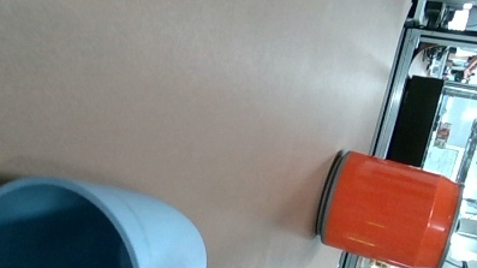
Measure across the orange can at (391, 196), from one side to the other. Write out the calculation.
Physical span: about 16.6 cm
Edge pixels: (373, 259), (402, 163)
Apparent span = sqrt((402 - 373)^2 + (259 - 163)^2) = 100 px
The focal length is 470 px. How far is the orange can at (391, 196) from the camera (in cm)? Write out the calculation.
Distance from the camera = focal length * physical span / apparent span = 470 * 16.6 / 100 = 78.0 cm
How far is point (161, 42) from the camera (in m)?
0.258
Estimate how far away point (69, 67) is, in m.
0.201
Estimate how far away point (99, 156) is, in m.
0.235
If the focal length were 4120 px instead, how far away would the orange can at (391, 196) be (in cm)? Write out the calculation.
Distance from the camera = focal length * physical span / apparent span = 4120 * 16.6 / 100 = 683.9 cm
